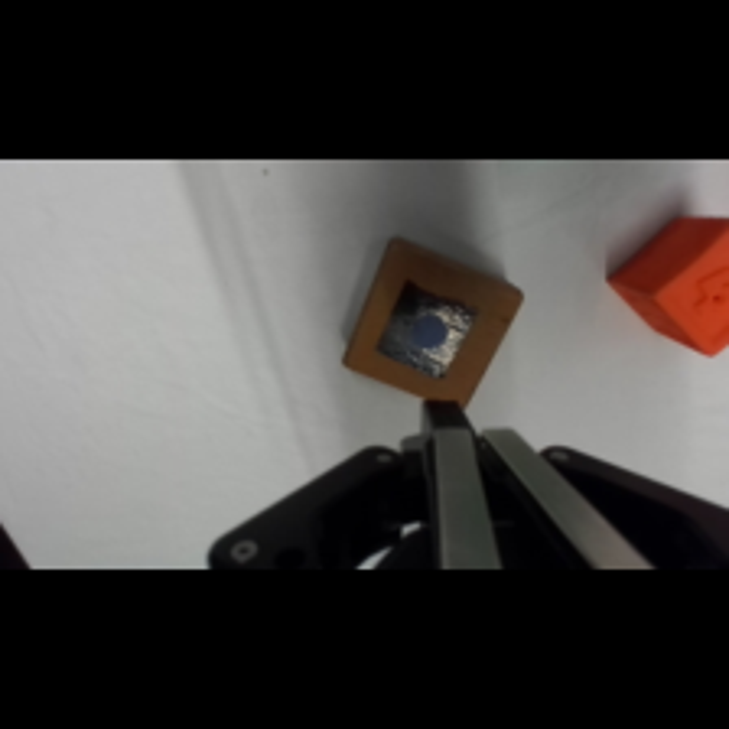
Width-wise, the brown block @ (496, 304) comes in at 8.6 cm.
The orange block @ (678, 281) has a depth from the camera of 22.2 cm.
The camera is separated from the brown block @ (496, 304) by 24.5 cm.
